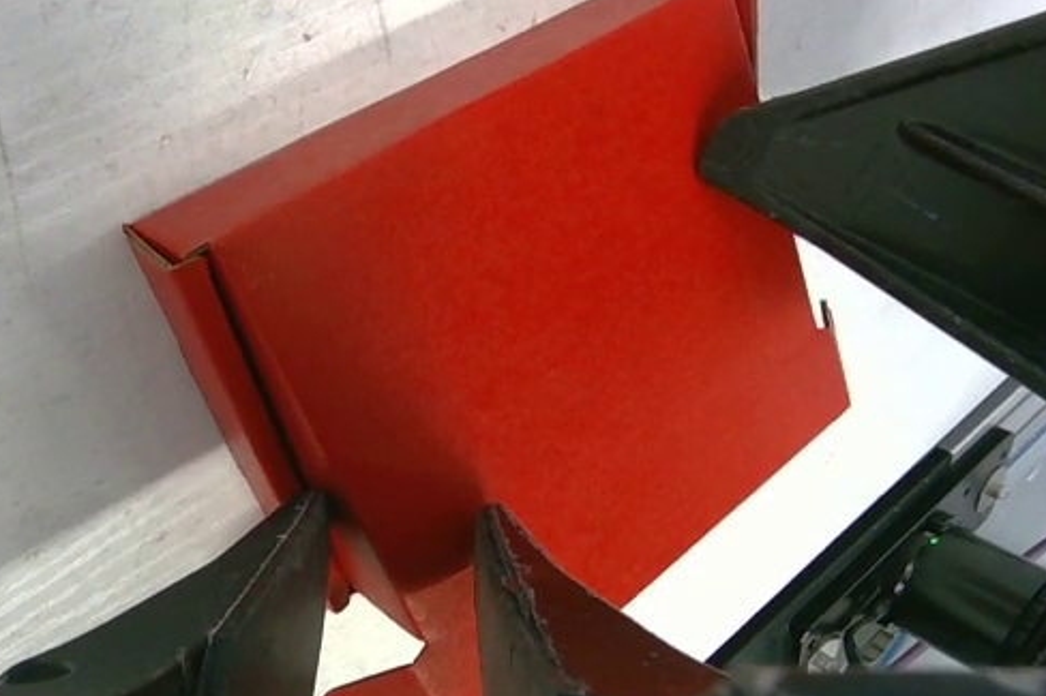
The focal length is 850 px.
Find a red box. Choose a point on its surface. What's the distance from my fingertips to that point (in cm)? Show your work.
Where the fingertips would meet: at (398, 515), depth ≈ 14.9 cm
Red box: at (485, 292), depth ≈ 14.7 cm
Forward = object depth − fingertip depth = 14.7 − 14.9 = -0.2 cm
Right of the fingertips ≈ 1.5 cm
Down from the fingertips ≈ -3.9 cm
Straight-line distance = √(forward² + right² + down²) = √((-0.2)² + 1.5² + (-3.9)²) = 4.2 cm
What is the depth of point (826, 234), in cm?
15.1
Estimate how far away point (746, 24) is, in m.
0.18
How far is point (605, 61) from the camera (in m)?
0.15
